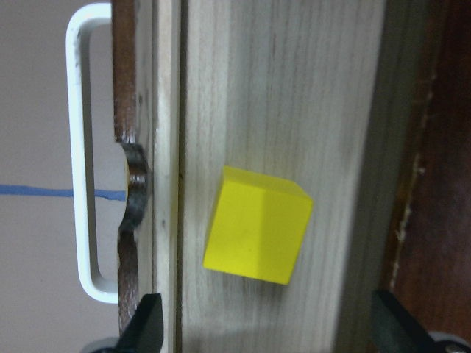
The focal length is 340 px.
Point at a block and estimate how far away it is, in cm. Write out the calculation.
Pixel: (262, 211)
Edges: (213, 215), (303, 238)
Size in the image = √((303 - 213)² + (238 - 215)²) = 93 px
True size ≈ 4.9 cm
Depth = focal length × true size / size in the image = 340 × 4.9 / 93 = 17.9 cm
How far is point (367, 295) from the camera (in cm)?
24.8
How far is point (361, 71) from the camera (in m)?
0.213
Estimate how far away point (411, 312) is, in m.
0.156
